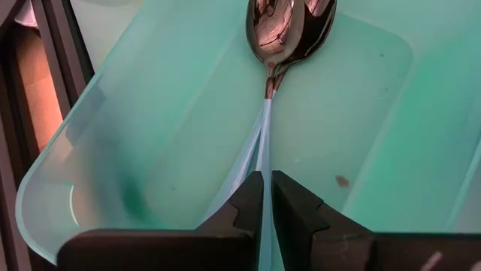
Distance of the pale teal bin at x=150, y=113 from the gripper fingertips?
About 8.6 centimetres.
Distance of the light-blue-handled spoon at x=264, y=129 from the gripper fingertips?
About 4.1 centimetres.
